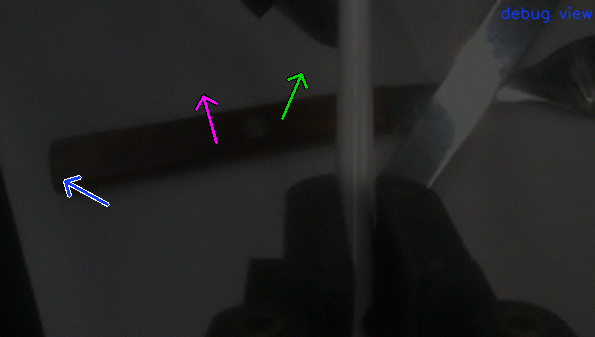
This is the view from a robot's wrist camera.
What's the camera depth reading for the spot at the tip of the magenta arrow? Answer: around 18.4 cm
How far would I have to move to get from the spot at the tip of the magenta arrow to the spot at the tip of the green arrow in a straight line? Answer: around 3.0 cm
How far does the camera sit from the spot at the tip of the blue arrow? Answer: around 17.2 cm
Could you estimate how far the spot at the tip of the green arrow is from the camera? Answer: around 18.1 cm
